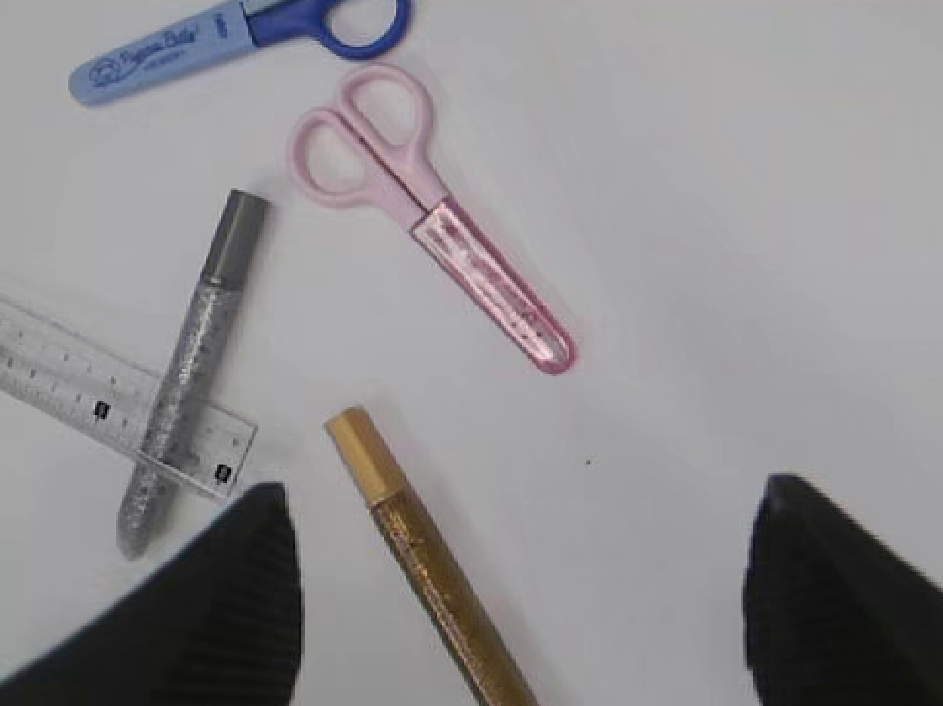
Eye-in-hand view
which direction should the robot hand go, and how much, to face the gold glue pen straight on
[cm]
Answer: left by 2.0, down by 13.6
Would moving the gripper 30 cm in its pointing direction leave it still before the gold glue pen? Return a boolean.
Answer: false
